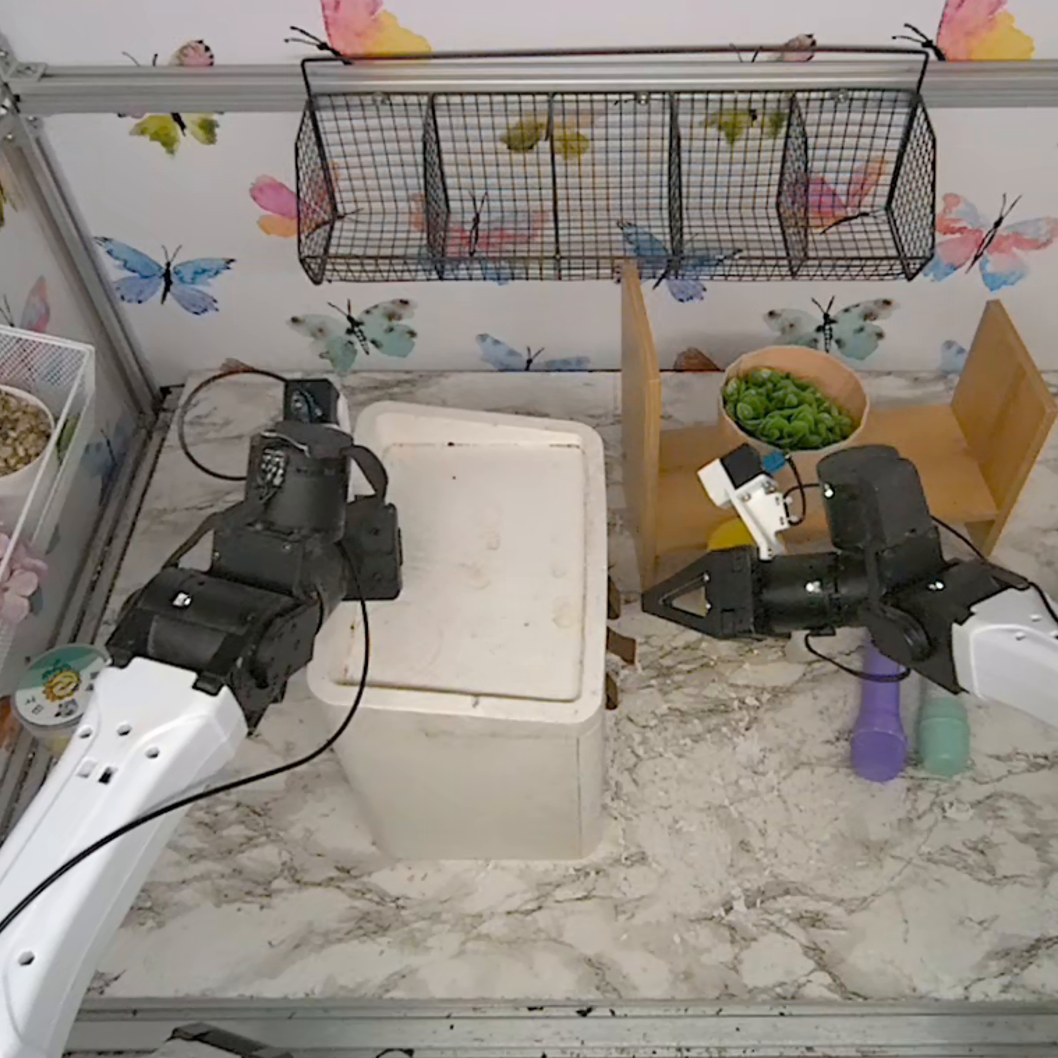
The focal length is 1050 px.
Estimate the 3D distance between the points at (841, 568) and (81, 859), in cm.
50.2
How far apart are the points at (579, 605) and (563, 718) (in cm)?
9.3
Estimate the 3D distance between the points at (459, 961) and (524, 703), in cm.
27.7
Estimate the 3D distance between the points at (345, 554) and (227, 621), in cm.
13.6
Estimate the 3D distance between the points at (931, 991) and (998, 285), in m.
0.73
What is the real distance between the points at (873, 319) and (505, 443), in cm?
56.4
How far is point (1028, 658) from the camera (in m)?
0.59
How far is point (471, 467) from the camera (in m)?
0.85
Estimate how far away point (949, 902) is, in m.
0.87
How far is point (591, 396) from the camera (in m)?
1.24
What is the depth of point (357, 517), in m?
0.69
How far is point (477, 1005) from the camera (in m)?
0.83
